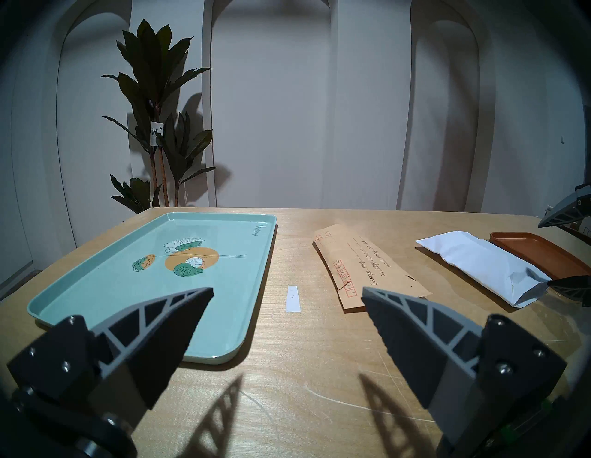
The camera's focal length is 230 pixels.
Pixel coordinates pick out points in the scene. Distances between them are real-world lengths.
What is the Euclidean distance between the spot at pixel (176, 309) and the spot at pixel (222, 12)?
It comes to 188.6cm.
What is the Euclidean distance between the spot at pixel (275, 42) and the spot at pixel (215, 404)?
It comes to 178.3cm.
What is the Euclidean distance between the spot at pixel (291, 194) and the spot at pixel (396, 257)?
It comes to 137.1cm.
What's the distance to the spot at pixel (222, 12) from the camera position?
Depth: 121.8cm.
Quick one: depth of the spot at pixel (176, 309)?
Depth: 8.1cm.
